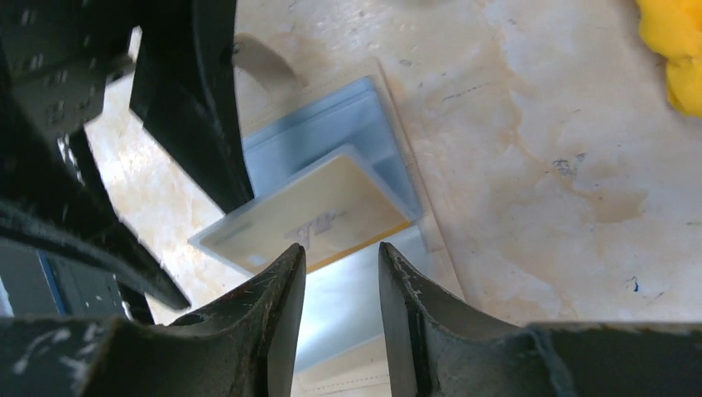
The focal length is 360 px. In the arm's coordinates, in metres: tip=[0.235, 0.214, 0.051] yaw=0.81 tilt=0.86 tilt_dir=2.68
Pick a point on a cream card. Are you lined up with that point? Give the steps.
Cream card: pixel (314, 218)
Going straight down, the gripper lands at: (360, 240)
Offset right in the picture ≈ -0.015 m
Offset up in the picture ≈ 0.012 m
Picture right, in the arm's axes = (cos(yaw), sin(yaw)) = (cos(0.81), sin(0.81)) = (0.689, 0.724)
Picture up, in the arm's axes = (-sin(yaw), cos(yaw)) = (-0.724, 0.689)
Move = offset right * picture right + offset up * picture up = -0.015 * (0.689, 0.724) + 0.012 * (-0.724, 0.689) = (-0.019, -0.003) m
New position = tip + move = (0.235, 0.214) + (-0.019, -0.003) = (0.216, 0.211) m
Distance to move = sqrt((-0.019)^2 + (-0.003)^2) = 0.019 m
Lined up (within 0.02 m)? 0.019 < 0.02, so yes
